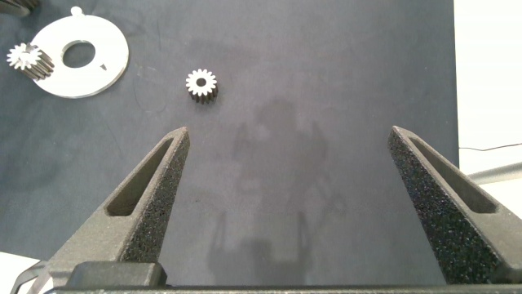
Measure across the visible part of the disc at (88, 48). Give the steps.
Real size ≈ 13.9 cm
Opposite edges: (37, 85), (118, 28)
Size in the image = √((118 - 37)² + (85 - 28)²) = 99 px
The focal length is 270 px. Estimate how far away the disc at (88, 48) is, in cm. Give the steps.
Depth = focal length · real size / size in the image = 270 · 13.9 / 99 = 37.9 cm
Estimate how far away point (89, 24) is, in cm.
40.3
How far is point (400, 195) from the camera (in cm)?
37.0
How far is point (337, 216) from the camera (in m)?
0.356
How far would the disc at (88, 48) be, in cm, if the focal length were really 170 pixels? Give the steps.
Depth = focal length · real size / size in the image = 170 · 13.9 / 99 = 23.9 cm
